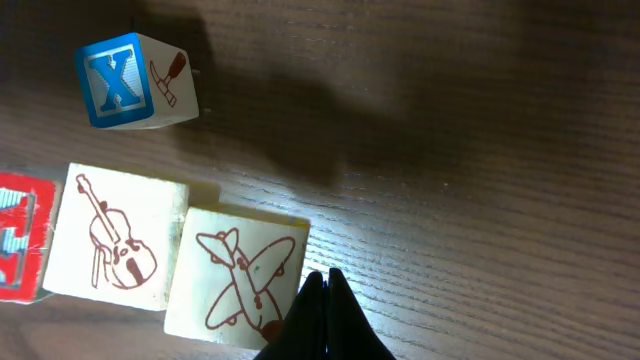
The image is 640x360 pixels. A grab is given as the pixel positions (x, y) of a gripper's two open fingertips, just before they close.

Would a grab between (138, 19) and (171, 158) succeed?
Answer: Yes

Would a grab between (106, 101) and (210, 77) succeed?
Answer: Yes

